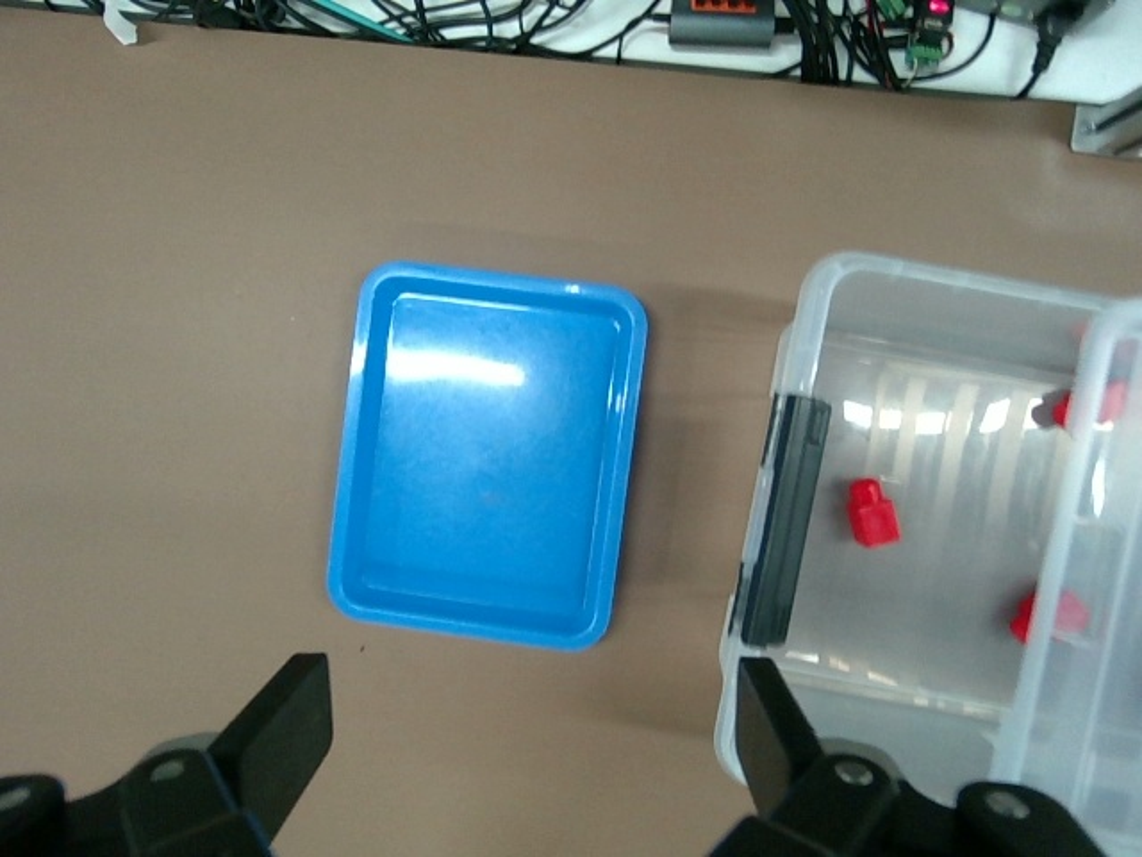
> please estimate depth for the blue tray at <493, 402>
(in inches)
25.8 in
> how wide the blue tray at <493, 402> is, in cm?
26.1 cm
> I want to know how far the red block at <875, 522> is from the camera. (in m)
0.609 m
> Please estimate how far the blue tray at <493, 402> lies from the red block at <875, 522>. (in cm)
36.2 cm
